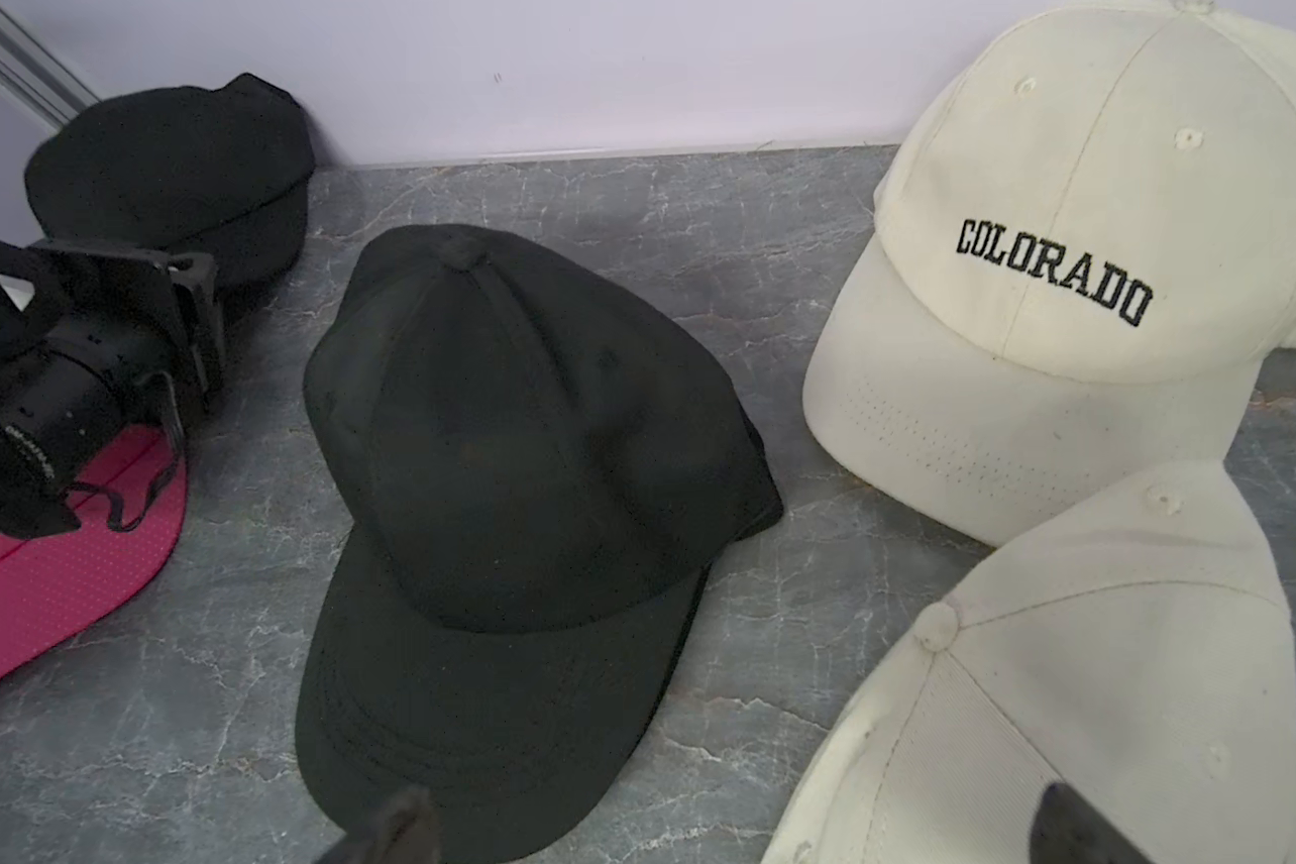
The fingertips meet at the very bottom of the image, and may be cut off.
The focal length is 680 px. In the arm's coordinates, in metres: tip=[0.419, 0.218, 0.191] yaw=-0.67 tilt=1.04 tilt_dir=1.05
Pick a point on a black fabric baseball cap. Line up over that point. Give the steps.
Black fabric baseball cap: pixel (534, 432)
Going straight down, the gripper lands at: (829, 863)
Error right in the picture: about -0.089 m
Error up in the picture: about 0.121 m
Picture right, in the arm's axes = (cos(yaw), sin(yaw)) = (cos(-0.67), sin(-0.67)) = (0.784, -0.621)
Picture up, in the arm's axes = (-sin(yaw), cos(yaw)) = (0.621, 0.784)
Move = error right * picture right + error up * picture up = -0.089 * (0.784, -0.621) + 0.121 * (0.621, 0.784) = (0.005, 0.150) m
New position = tip + move = (0.419, 0.218) + (0.005, 0.150) = (0.424, 0.368) m
Distance to move = sqrt(0.005^2 + 0.150^2) = 0.150 m
Lined up before the move (within 0.02 m)? 0.150 >= 0.02, so no
